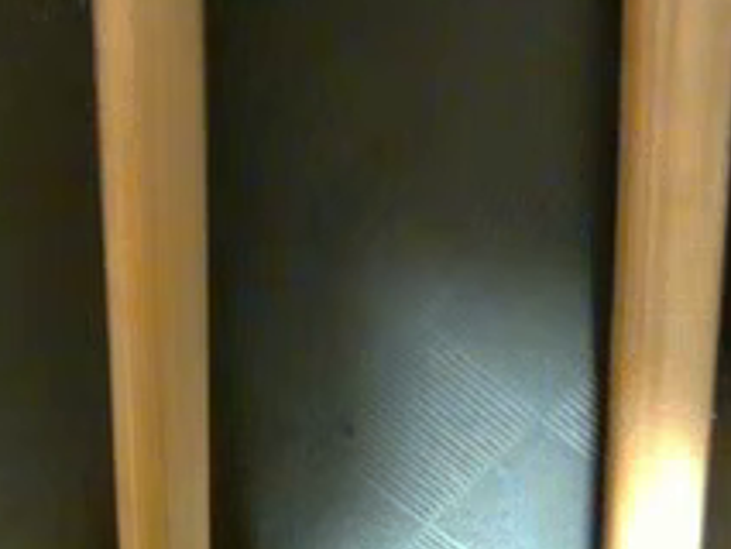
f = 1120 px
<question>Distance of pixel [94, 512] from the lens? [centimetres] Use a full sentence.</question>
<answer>Pixel [94, 512] lies at roughly 9.0 centimetres from the camera.</answer>
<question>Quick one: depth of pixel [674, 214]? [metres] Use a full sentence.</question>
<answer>In this image, the depth of pixel [674, 214] is roughly 0.083 metres.</answer>
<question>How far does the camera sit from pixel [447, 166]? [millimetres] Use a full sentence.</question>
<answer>The camera sees pixel [447, 166] at a depth of 83 millimetres.</answer>
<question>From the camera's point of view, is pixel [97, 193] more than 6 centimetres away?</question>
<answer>Yep.</answer>
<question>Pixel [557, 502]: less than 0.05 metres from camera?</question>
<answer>Nope.</answer>
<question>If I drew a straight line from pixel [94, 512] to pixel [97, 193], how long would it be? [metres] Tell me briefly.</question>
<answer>Straight-line distance, pixel [94, 512] to pixel [97, 193]: 0.028 metres.</answer>
